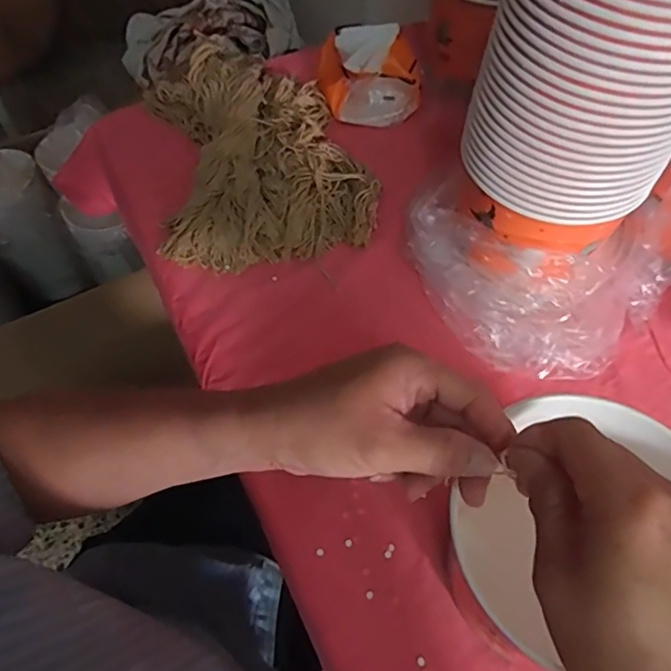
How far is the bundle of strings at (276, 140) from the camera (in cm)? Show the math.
Edges: (166, 226), (376, 224)
Actual span ≈ 24.7 cm
Span in pixels = √((376 − 166)² + (226 − 224)²) = 210 px
Focal length ≈ 550 px
Distance = focal length × actual span ÷ span in pixels = 550 × 24.7 ÷ 210 = 64.7 cm
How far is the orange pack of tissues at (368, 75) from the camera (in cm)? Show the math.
Edges: (317, 75), (420, 75)
Actual span ≈ 13.4 cm
Span in pixels = 420 − 317 = 103 px
Distance = focal length × actual span ÷ span in pixels = 550 × 13.4 ÷ 103 = 71.6 cm
